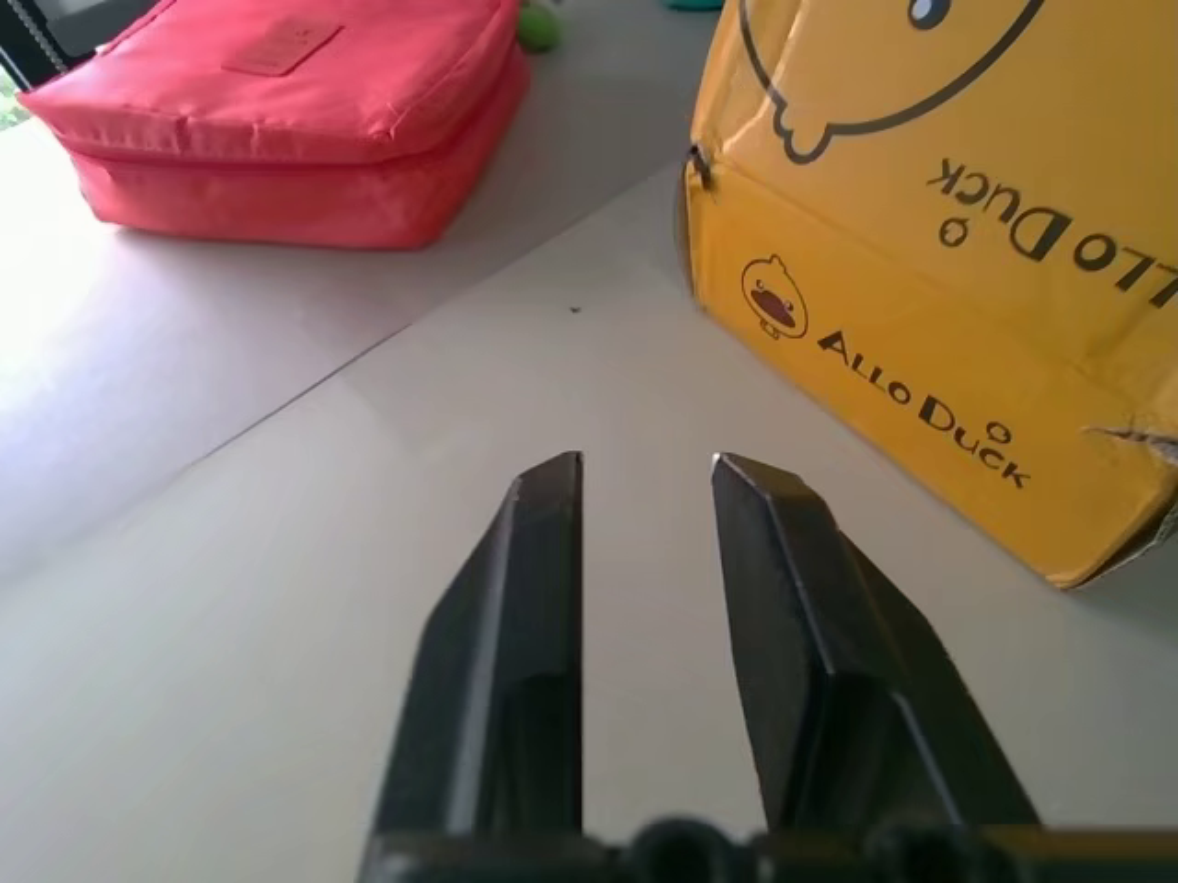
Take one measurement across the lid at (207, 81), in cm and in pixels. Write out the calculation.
True size ≈ 21.0 cm
Endpoints: (52, 81), (494, 81)
Size in pixels = 494 - 52 = 442 px
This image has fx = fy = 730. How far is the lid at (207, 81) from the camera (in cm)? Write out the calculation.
Distance = focal length * true size / size in pixels = 730 * 21.0 / 442 = 34.7 cm
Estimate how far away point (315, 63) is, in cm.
34.3
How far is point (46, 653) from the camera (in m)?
0.235
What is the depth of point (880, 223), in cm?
20.6
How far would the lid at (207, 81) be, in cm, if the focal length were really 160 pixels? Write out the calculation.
Distance = focal length * true size / size in pixels = 160 * 21.0 / 442 = 7.6 cm
